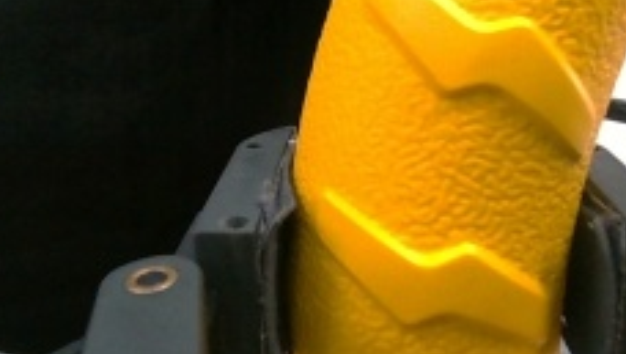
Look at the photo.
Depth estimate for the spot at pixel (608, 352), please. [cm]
Its depth is about 7.4 cm.
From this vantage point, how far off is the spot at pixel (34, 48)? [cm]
I'd say 104.1 cm.
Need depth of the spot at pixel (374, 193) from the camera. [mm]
Roughly 72 mm.
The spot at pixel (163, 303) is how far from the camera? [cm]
It's 6.8 cm away.
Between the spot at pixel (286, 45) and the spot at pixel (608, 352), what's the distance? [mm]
Roughly 1304 mm.
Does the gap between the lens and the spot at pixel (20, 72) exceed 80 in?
No.
